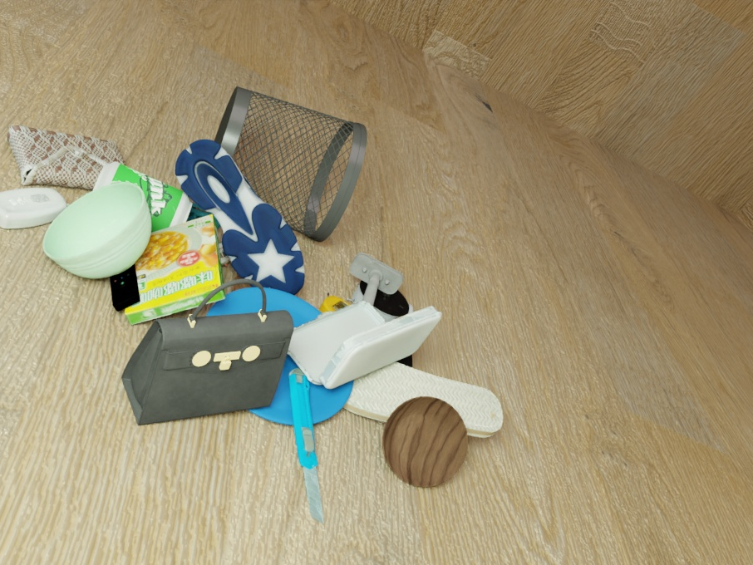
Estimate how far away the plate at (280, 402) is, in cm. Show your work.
Edge pixels: (253, 287), (313, 421)
Physical size parallel to the image plane ≈ 20.2 cm
Apparent size = sqrt((313 - 253)^2 + (421 - 287)^2) = 147 px
Focal length ≈ 760 px
Depth = focal length * physical size / apparent size = 760 * 20.2 / 147 = 104.4 cm
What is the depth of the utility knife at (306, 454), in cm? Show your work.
Edge pixels: (297, 368), (313, 518)
Physical size parallel to the image plane ≈ 18.9 cm
Apparent size = sqrt((313 - 297)^2 + (518 - 368)^2) = 151 px
Depth = focal length * physical size / apparent size = 760 * 18.9 / 151 = 95.1 cm
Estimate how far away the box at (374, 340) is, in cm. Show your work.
Edge pixels: (297, 365), (433, 307)
Physical size parallel to the image plane ≈ 20.3 cm
Apparent size = sqrt((433 - 297)^2 + (365 - 307)^2) = 148 px
Depth = focal length * physical size / apparent size = 760 * 20.3 / 148 = 104.2 cm
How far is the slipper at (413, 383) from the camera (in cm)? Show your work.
Edge pixels: (353, 383), (502, 425)
Physical size parallel to the image plane ≈ 22.3 cm
Apparent size = sqrt((502 - 353)^2 + (425 - 383)^2) = 155 px
Depth = focal length * physical size / apparent size = 760 * 22.3 / 155 = 109.3 cm
